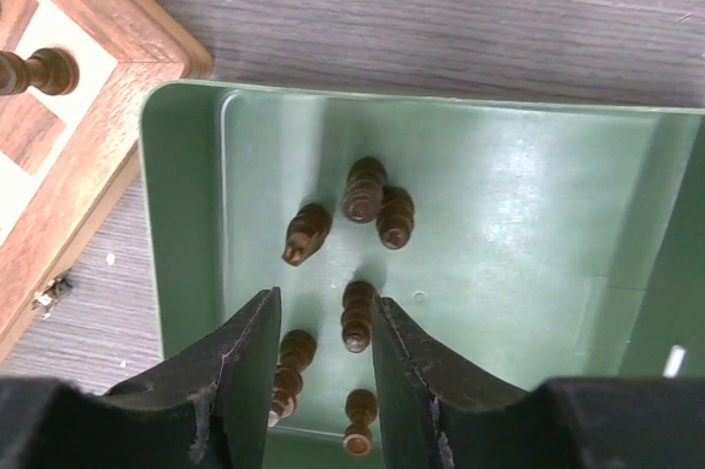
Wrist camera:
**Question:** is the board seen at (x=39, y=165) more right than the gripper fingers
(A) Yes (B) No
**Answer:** B

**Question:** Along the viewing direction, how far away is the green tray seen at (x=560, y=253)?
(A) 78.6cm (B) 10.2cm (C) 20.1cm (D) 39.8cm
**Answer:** C

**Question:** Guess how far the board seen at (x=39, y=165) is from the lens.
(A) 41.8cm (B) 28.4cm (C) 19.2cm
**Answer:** C

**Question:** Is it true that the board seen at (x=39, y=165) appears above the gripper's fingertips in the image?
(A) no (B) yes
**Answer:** B

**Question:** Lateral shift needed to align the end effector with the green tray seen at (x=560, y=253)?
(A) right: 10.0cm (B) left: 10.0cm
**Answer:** A

